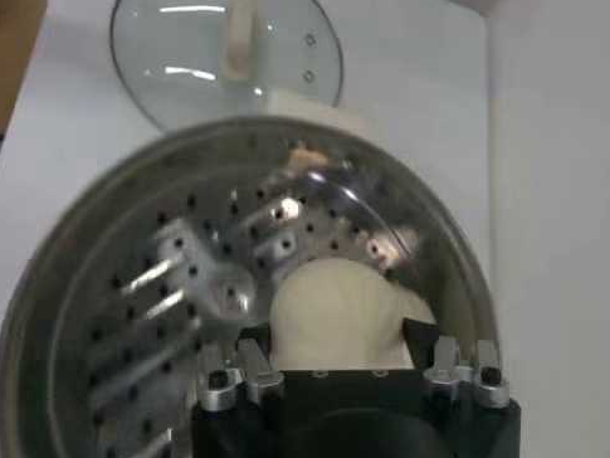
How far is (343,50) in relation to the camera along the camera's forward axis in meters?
0.58

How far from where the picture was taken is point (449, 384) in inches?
5.79

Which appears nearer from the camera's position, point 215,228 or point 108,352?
point 108,352

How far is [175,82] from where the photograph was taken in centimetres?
50.0

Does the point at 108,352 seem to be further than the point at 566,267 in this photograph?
No

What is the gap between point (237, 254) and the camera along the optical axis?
320 mm

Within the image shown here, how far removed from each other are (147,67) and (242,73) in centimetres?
10.9

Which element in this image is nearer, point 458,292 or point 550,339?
point 458,292

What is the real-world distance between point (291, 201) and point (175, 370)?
0.15m

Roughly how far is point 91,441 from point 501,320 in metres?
0.49

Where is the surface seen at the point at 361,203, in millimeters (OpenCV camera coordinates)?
(47, -21, 342)

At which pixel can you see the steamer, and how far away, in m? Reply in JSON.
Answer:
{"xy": [141, 312], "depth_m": 0.290}

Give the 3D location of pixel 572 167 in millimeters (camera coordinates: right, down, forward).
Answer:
(322, -73, 483)

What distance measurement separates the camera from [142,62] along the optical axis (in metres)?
0.50

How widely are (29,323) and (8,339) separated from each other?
0.52 inches

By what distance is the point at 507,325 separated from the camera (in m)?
0.54

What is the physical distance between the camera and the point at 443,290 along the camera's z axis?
0.32 meters

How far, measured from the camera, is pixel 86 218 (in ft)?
0.78
